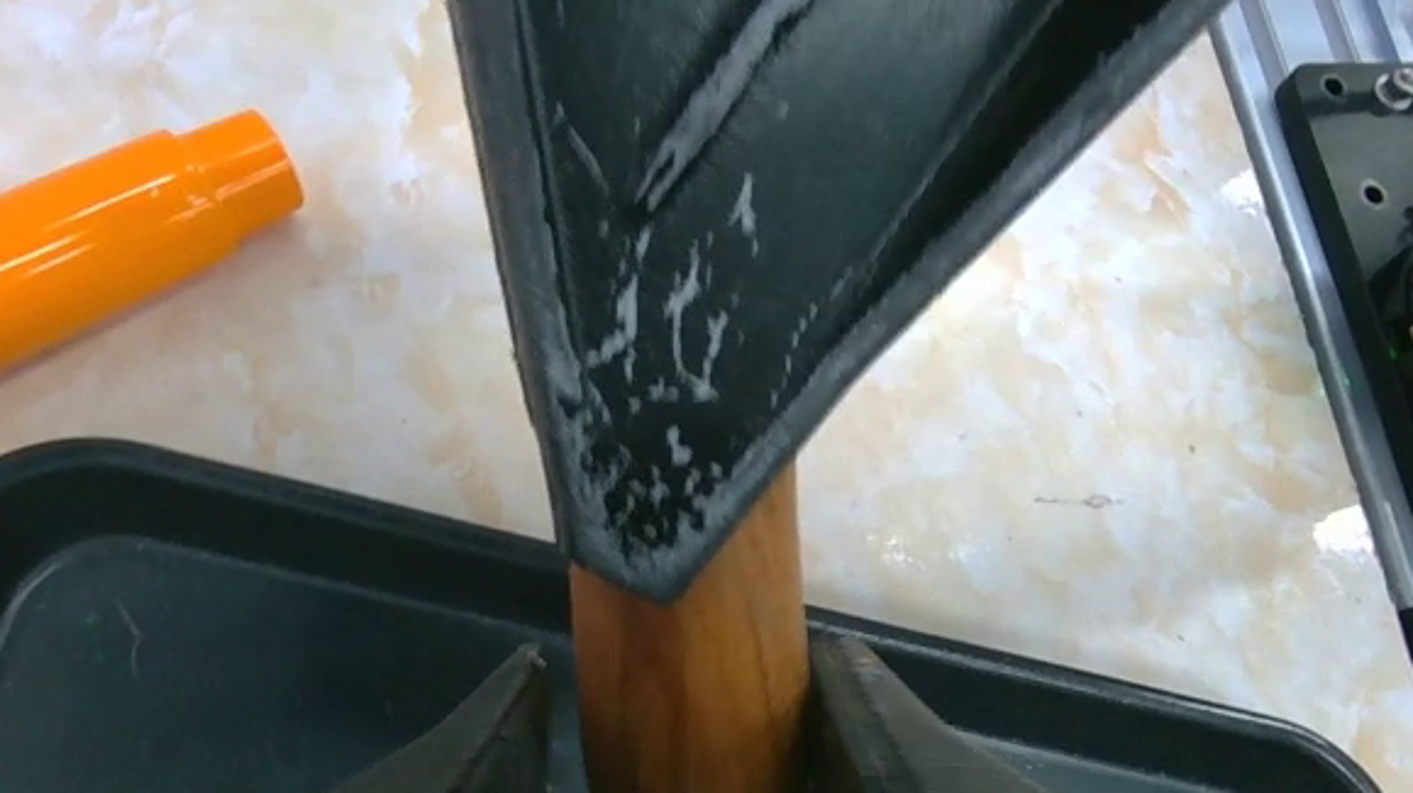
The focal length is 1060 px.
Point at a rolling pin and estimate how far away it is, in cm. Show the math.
Location: (699, 662)
Edges: (579, 673), (805, 655)
Apparent span = sqrt((805 - 579)**2 + (673 - 655)**2) = 227 px
True span ~ 2.6 cm
Depth = focal length * true span / apparent span = 1060 * 2.6 / 227 = 12.1 cm
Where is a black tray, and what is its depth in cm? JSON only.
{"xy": [167, 633], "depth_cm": 23.3}
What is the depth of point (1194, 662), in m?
0.279
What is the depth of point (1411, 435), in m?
0.304
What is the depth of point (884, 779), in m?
0.095
